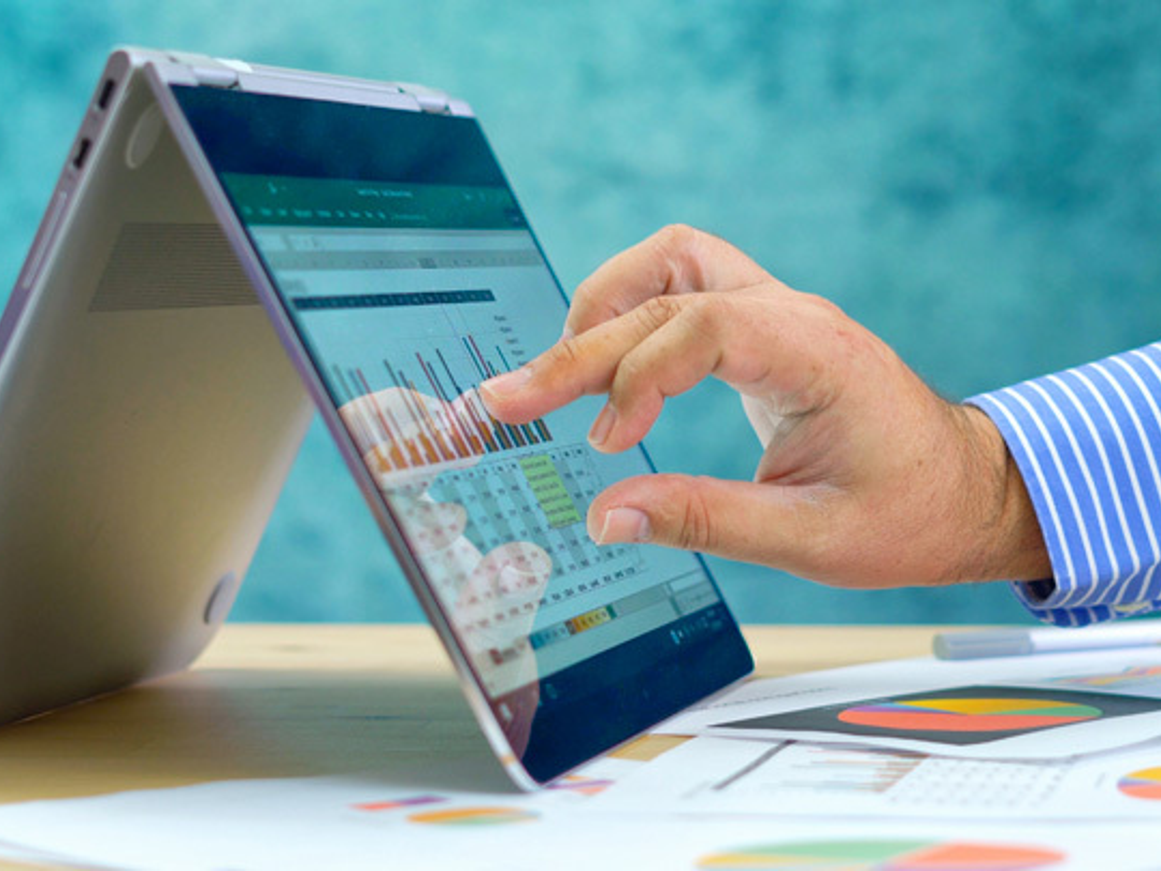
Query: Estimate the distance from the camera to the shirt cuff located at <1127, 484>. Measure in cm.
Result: 81.3 centimeters.
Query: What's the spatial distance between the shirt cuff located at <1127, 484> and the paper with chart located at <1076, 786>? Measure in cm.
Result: It's about 18.6 centimeters.
